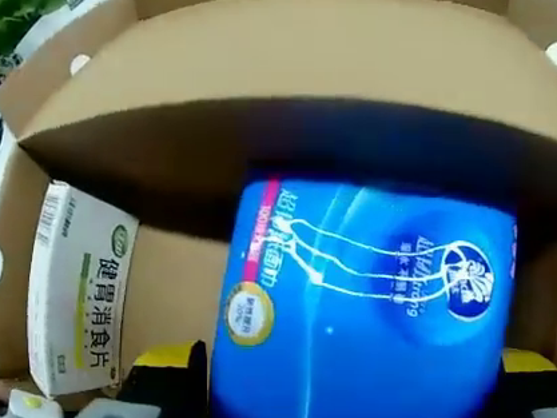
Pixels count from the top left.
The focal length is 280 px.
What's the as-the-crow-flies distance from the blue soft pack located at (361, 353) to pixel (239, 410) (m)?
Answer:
0.041 m
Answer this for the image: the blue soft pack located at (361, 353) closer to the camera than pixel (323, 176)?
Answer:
Yes
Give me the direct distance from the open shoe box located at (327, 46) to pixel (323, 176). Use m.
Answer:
0.042 m
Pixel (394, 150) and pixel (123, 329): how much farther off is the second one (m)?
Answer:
0.091 m
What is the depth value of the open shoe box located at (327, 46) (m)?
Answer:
0.076 m
